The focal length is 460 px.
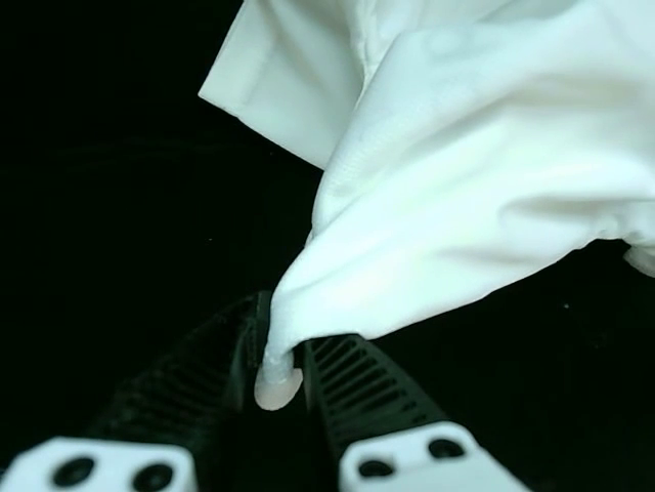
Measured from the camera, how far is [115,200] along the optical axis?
8.12 inches

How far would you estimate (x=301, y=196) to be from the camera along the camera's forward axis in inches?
7.93

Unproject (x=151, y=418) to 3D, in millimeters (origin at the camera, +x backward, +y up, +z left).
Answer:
(-84, -32, 30)

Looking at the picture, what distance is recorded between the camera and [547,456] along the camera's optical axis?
226 mm

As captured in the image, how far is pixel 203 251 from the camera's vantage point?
210mm

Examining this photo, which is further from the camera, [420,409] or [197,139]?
[197,139]

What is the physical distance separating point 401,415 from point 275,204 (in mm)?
130

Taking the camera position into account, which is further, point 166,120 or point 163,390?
point 166,120

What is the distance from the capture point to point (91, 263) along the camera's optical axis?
215 millimetres

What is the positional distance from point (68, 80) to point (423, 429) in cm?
19.4

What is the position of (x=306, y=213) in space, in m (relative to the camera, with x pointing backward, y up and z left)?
(-0.203, 0.011, 0.004)

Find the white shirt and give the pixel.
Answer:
(462,174)

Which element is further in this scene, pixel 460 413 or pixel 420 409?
pixel 460 413

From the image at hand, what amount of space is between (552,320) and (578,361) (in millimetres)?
25

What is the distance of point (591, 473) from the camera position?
0.23 metres

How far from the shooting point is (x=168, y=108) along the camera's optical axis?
194 millimetres

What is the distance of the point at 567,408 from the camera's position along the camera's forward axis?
0.22m
